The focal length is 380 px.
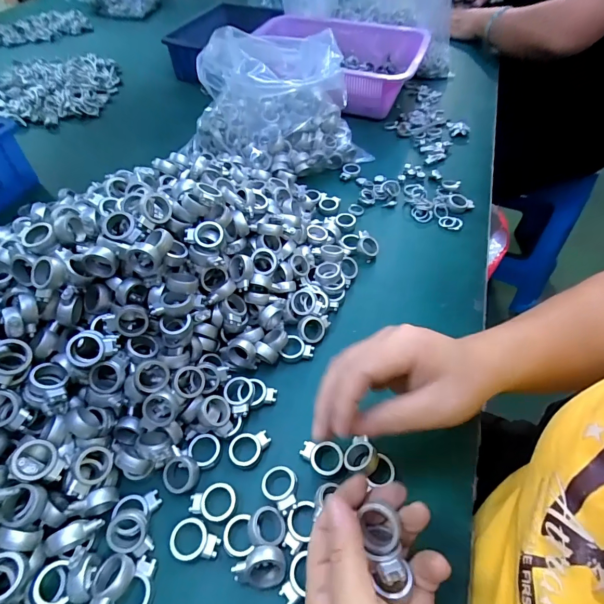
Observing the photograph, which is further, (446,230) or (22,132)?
(22,132)

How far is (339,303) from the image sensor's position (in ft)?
1.294

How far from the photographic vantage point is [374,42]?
68.8 centimetres

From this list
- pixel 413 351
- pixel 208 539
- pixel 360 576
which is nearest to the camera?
pixel 360 576

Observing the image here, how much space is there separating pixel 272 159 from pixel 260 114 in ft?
0.194

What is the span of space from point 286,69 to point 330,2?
311 mm

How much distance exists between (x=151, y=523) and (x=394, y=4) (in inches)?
36.00

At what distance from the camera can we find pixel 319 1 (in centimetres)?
72.4

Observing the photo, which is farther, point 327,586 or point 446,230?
point 446,230

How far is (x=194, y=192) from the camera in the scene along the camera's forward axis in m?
0.344

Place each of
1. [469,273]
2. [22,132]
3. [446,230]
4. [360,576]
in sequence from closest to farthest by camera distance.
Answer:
[360,576]
[469,273]
[446,230]
[22,132]

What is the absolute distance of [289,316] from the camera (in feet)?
1.221

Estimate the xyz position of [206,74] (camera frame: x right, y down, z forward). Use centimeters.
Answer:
(-11.4, -27.3, 45.1)

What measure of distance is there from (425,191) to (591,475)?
0.387 meters

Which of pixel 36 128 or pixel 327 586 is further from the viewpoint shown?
pixel 36 128

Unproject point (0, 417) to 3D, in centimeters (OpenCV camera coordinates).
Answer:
(-22.0, 8.4, 27.4)

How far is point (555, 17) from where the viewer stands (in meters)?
0.601

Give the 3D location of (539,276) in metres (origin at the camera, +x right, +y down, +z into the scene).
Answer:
(0.740, -0.080, 1.170)

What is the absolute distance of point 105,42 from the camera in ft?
2.903

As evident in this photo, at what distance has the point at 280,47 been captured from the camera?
0.523 metres

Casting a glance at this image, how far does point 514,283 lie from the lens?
117.6cm

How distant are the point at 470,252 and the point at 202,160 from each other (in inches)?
12.52

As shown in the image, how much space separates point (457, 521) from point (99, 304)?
32.6cm
